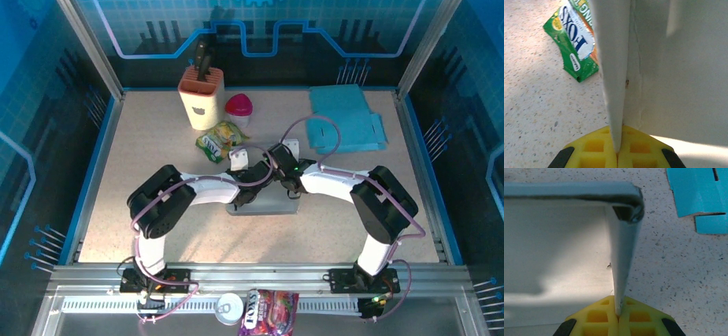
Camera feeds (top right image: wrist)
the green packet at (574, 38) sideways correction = 2.1 in to the left.
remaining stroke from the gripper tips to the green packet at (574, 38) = 4.0 in.
